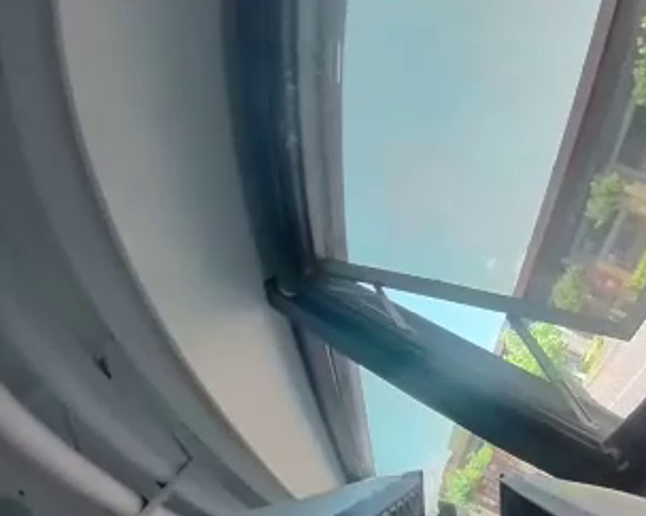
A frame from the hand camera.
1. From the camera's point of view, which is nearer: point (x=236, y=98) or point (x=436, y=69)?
Point (x=436, y=69).
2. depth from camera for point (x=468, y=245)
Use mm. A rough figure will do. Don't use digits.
Five hundred eighty-eight millimetres.
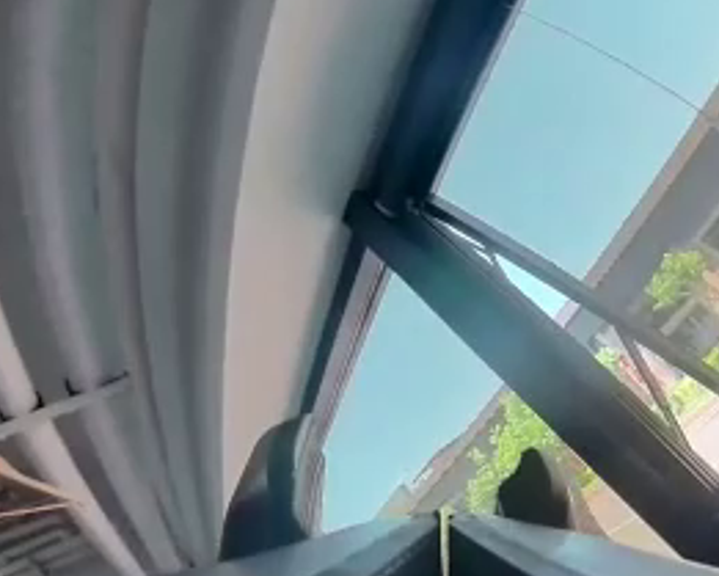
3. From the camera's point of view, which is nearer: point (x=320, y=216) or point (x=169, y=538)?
Point (x=320, y=216).
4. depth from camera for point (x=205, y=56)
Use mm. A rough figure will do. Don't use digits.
Six hundred eighty-four millimetres.
